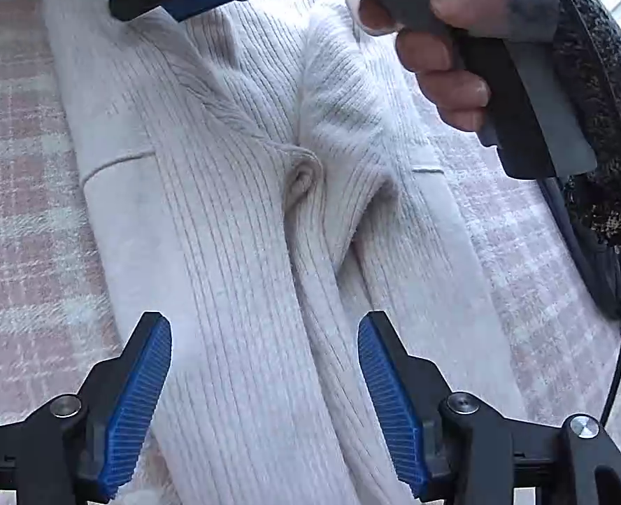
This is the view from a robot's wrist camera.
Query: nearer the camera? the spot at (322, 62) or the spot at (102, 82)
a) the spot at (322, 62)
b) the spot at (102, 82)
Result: b
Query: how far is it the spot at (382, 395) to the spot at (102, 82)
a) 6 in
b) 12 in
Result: a
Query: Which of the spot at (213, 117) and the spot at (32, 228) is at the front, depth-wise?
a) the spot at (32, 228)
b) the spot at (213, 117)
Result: a
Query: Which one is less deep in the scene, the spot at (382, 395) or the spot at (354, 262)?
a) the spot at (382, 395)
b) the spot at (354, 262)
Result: a
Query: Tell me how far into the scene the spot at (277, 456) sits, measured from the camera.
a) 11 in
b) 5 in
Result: b
